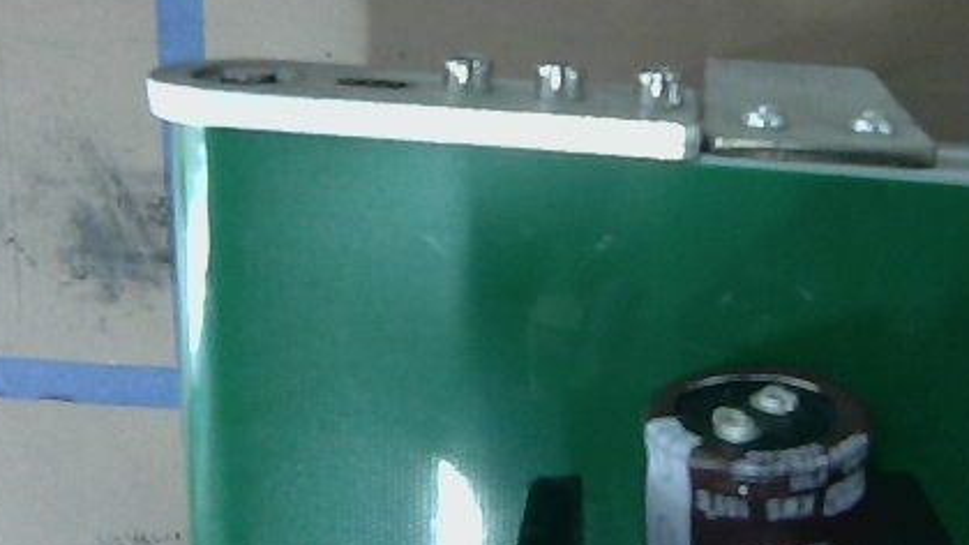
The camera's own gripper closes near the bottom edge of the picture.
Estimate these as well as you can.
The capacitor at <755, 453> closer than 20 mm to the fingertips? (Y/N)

N

